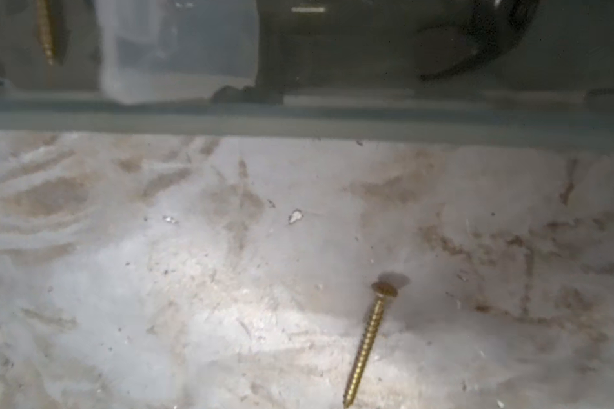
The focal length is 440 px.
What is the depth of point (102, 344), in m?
0.135
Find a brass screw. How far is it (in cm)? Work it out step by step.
Pixel: (381, 287)
Edge pixels: (345, 407), (387, 283)
Size in pixels = √((387 - 345)² + (407 - 283)²) = 131 px
Actual size ≈ 3.9 cm
Distance = focal length · actual size / size in pixels = 440 · 3.9 / 131 = 13.1 cm
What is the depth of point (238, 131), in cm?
11.5
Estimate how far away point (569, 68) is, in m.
0.101
